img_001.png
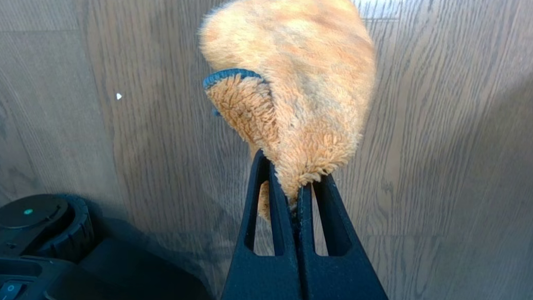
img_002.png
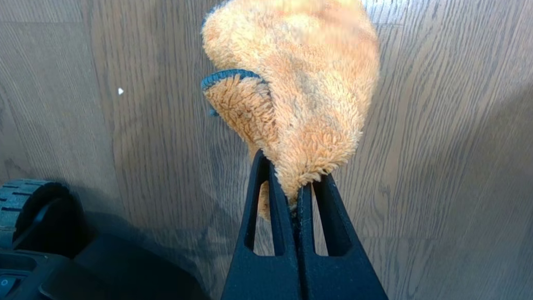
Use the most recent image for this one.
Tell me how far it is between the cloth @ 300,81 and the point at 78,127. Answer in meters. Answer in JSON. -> {"estimate_m": 0.414}
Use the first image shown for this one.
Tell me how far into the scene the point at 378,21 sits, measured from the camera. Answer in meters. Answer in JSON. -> {"estimate_m": 0.392}
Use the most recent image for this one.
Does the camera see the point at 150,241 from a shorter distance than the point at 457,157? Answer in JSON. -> {"estimate": false}
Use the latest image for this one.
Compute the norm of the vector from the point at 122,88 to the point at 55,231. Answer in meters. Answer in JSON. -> {"estimate_m": 0.222}
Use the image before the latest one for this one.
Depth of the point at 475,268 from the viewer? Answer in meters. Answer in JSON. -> {"estimate_m": 0.541}
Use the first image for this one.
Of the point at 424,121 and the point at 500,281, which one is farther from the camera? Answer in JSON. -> {"estimate": "point at 500,281"}
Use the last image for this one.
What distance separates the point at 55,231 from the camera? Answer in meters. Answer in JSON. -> {"estimate_m": 0.447}
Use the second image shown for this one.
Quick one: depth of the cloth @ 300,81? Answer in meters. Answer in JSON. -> {"estimate_m": 0.150}
